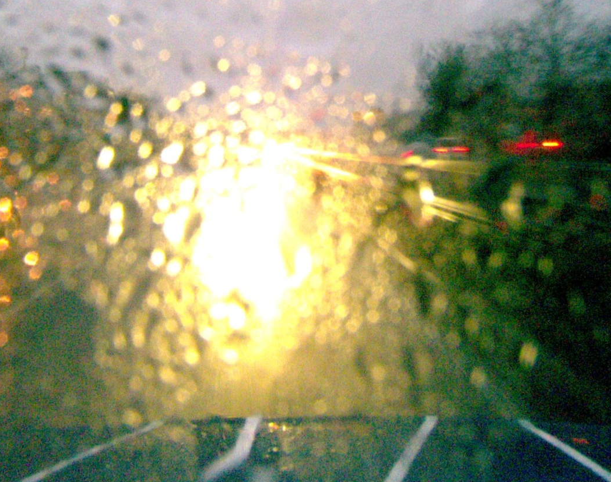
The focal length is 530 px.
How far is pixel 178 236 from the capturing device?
10.0 meters

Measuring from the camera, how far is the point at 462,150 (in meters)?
28.6

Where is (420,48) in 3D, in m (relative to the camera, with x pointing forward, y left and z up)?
(74.30, -16.12, 27.59)

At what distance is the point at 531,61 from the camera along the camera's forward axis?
41.8 metres

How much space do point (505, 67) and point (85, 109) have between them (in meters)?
46.3

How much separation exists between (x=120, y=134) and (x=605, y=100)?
55596 mm

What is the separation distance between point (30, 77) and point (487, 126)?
135 feet

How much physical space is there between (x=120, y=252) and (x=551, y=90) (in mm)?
38137

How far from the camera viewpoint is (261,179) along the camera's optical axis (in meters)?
17.4

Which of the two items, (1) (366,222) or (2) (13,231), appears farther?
(1) (366,222)

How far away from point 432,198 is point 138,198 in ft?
37.5

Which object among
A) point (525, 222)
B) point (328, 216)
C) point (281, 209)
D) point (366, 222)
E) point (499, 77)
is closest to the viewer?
point (525, 222)

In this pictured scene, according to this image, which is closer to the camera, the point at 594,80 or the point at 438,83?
the point at 594,80

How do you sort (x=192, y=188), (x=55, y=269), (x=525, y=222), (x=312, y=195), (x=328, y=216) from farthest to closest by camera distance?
1. (x=192, y=188)
2. (x=312, y=195)
3. (x=328, y=216)
4. (x=55, y=269)
5. (x=525, y=222)

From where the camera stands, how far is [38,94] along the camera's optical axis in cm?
4208

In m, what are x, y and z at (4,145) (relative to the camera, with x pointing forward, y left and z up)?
(38.91, 23.85, 7.41)

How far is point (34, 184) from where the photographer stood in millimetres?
25718

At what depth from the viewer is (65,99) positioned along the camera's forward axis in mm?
49362

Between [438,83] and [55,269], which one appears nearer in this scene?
[55,269]

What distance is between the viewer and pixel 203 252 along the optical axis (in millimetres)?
8672

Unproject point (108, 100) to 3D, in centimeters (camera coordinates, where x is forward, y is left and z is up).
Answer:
(6048, 2409, 1689)

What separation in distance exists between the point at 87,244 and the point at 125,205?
21.2 ft

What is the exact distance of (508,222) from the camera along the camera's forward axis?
7015 mm
